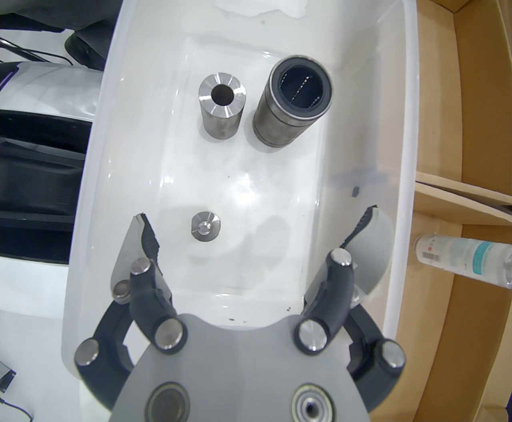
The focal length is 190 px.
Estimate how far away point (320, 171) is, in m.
0.218
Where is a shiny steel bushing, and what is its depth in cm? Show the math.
Location: (221, 92)
Endpoints: (200, 106), (244, 106)
Span in pixels = 244 - 200 = 44 px
Physical span ≈ 3.5 cm
Distance = focal length * physical span / span in pixels = 190 * 3.5 / 44 = 15.1 cm
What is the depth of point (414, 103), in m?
0.124
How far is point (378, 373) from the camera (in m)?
0.060
